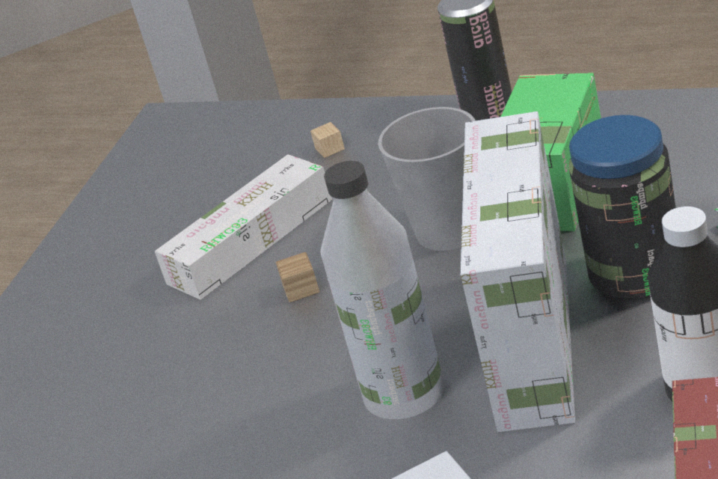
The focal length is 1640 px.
The camera depth at the cube at (327, 139) is 161cm.
The can at (476, 56) has a depth from the camera of 154cm.
Checking the jar at (621, 200) against the box at (243, 226), the farther from the camera turns out to be the box.
The photo places the surface at (401, 126) at a depth of 144cm.
The surface at (709, 418) has a depth from the camera of 106cm.
